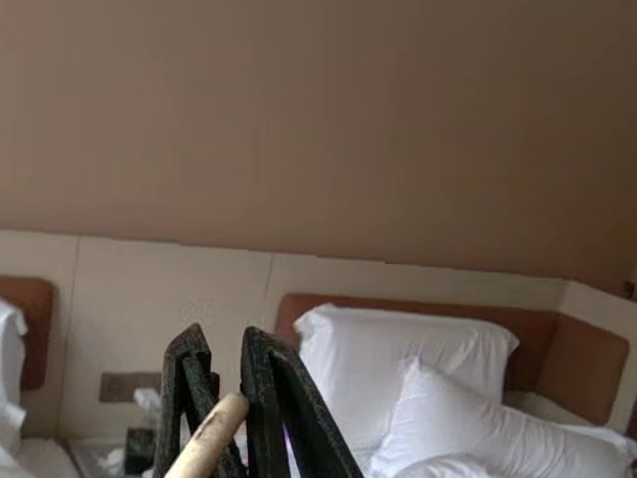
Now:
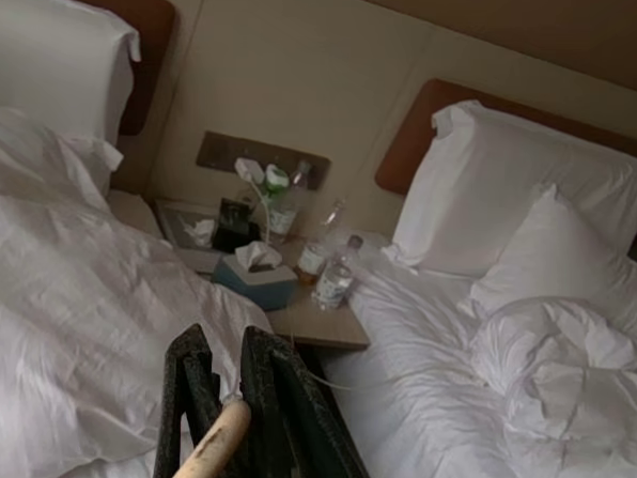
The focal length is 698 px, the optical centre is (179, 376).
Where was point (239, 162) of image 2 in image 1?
[137, 392]
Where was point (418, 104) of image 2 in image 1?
[281, 316]
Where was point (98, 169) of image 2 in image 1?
[4, 429]
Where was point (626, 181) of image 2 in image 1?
[477, 341]
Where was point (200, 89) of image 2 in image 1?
[89, 340]
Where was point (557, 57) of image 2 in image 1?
[386, 257]
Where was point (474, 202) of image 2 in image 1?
[350, 387]
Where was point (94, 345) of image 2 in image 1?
out of view
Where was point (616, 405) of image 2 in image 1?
out of view
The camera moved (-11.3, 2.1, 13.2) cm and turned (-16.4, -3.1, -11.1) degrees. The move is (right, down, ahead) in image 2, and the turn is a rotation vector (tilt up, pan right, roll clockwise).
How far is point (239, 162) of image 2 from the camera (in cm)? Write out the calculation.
In image 1: (137, 392)
Lens distortion: small
Corrected for the turn = (137, 392) rotated by (16.4, 3.1, 11.1) degrees = (192, 184)
Parallax in x = 192 - 239 = -47 px
Pixels from centre = 192 - 179 = 13 px
Depth = (focal length × move right - pixels from centre × move ahead) / parallax = (698 × (-11.3) - 13 × 13.2) / (-47) = (-7887.4 - 171.6) / (-47) = -8059 / (-47) = 171.5 cm
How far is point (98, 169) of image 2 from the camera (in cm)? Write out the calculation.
In image 1: (4, 429)
Lens distortion: small
Corrected for the turn = (4, 429) rotated by (16.4, 3.1, 11.1) degrees = (52, 197)
Parallax in x = 52 - 98 = -46 px
Pixels from centre = 52 - 179 = -127 px
Depth = (focal length × move right - pixels from centre × move ahead) / parallax = (698 × (-11.3) - (-127) × 13.2) / (-46) = (-7887.4 - (-1676.4)) / (-46) = -6211 / (-46) = 135.0 cm
